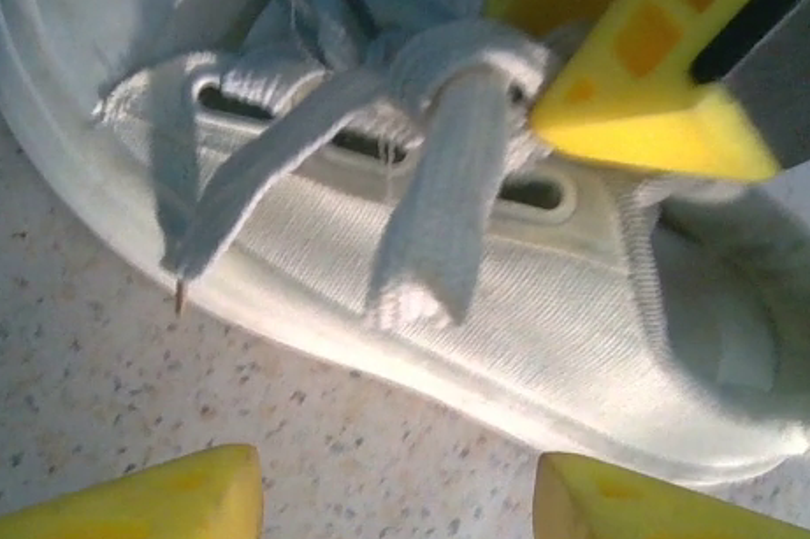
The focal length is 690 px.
Prompt: To get my fingers lined up with the shoe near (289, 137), which way and how far do I move sideways (centimeters)? Roughly is fine.
Response: left by 2

Prompt: Would you say the end effector should go up or down, in its camera view, to point directly at the shoe?
Response: up

Prompt: Measured only along the gripper's pointing direction, how far away from the fingertips is the shoe (centimeters)? Roughly is fine. Leave out the unit.
Response: 6

